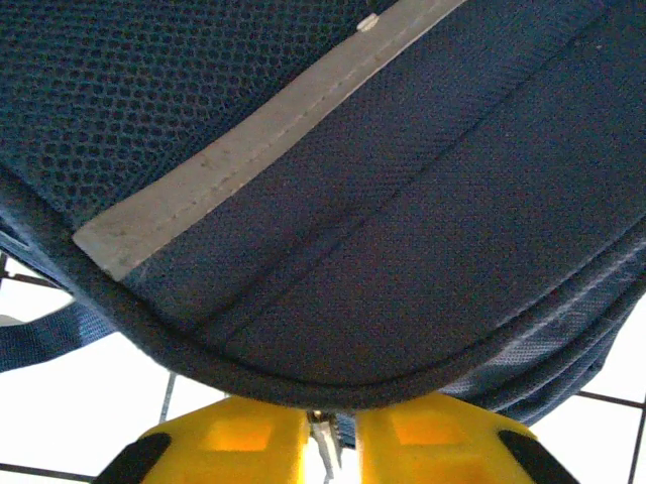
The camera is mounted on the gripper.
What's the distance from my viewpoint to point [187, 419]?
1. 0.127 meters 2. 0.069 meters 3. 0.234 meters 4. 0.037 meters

2. 0.069 meters

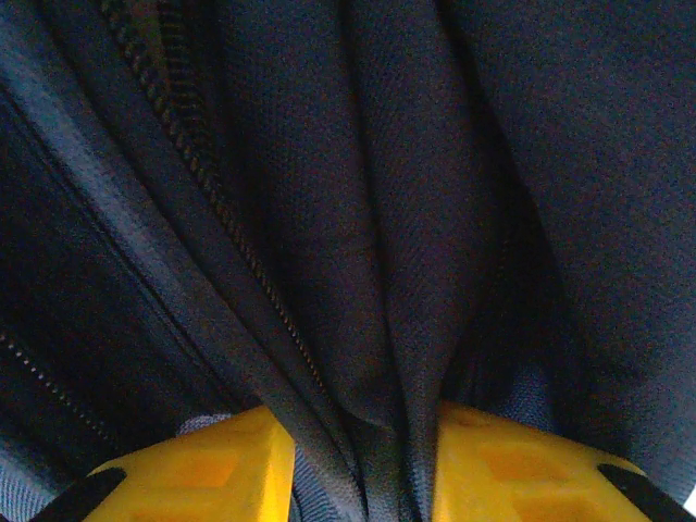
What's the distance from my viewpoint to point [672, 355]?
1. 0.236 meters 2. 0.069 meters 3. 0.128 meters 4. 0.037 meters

2. 0.069 meters

